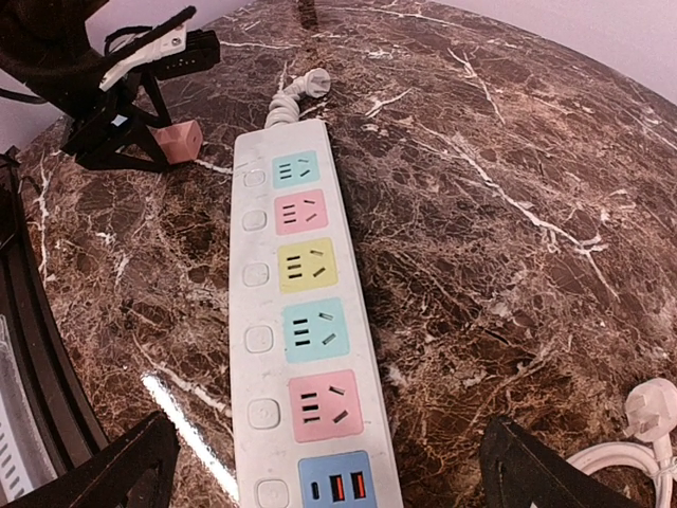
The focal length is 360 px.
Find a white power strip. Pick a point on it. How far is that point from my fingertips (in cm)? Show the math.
Where the fingertips would meet: pixel (330, 439), depth: about 9.4 cm
White power strip: pixel (313, 447), depth: about 15.7 cm
Ahead = object depth - fingertip depth = 15.7 - 9.4 = 6.3 cm
Right of the fingertips: about -0.8 cm
Down from the fingertips: about 4.0 cm
Straight-line distance = sqrt(ahead^2 + right^2 + down^2) = sqrt(6.3^2 + (-0.8)^2 + 4.0^2) = 7.5 cm
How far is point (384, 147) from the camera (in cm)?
30.7
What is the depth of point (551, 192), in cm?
25.9
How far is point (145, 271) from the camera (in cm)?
26.6
